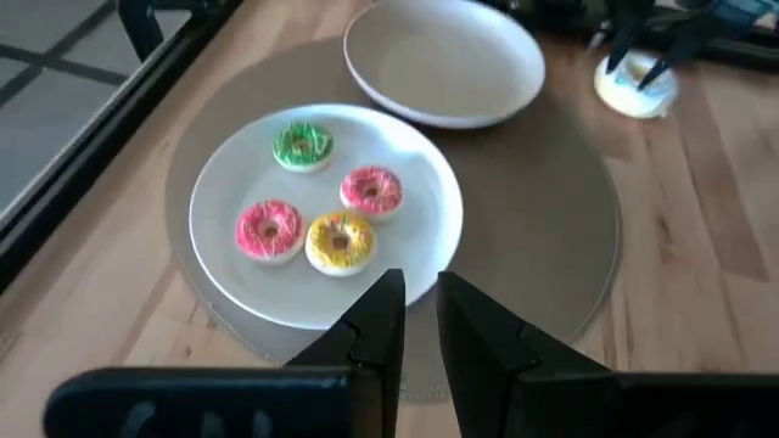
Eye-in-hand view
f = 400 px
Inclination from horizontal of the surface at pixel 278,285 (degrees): 13
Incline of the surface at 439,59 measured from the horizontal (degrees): 1
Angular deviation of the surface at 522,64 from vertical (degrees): 52
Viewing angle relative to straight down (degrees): 33
